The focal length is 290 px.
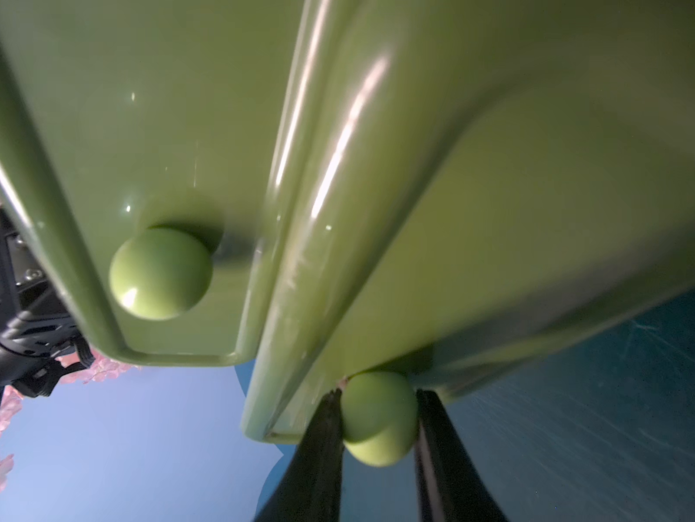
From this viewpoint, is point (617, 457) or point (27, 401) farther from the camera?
point (27, 401)

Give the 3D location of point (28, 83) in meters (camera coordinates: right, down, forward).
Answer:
(-0.055, -0.028, 0.053)

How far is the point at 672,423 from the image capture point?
10.9 cm

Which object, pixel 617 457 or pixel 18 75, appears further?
pixel 617 457

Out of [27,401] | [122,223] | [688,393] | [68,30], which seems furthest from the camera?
[27,401]

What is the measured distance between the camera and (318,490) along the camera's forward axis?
62 millimetres

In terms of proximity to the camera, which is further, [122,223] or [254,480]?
[254,480]

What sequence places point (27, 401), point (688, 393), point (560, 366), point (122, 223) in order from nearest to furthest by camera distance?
point (122, 223), point (688, 393), point (560, 366), point (27, 401)

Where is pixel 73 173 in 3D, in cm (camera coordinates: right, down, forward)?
(-5.7, -1.7, 6.4)

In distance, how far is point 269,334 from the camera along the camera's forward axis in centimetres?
7.8

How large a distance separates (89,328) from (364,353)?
10.0 centimetres

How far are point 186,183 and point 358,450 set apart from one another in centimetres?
7.7

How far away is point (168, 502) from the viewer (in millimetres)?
690

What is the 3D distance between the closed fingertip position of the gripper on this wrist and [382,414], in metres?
0.015

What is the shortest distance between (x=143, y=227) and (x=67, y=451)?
34.07 inches

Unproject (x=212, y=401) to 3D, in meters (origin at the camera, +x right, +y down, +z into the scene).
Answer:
(-0.322, 0.313, 0.733)

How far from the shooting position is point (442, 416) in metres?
0.082

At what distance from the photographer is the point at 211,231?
0.075 m

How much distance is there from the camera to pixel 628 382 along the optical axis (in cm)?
12.4

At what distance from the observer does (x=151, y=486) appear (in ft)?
2.245

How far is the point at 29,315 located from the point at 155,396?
580 mm

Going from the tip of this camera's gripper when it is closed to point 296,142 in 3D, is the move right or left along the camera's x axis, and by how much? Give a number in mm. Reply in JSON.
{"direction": "left", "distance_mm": 21}

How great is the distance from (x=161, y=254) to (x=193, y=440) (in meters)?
0.817

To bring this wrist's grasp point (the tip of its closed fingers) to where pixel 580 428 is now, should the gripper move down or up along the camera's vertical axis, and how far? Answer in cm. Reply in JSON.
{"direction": "down", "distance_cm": 2.9}

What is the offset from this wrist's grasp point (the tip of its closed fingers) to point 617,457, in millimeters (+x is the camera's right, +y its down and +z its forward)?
(109, 33, 29)

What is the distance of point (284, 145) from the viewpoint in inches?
2.30

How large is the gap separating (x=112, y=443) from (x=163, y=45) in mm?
880
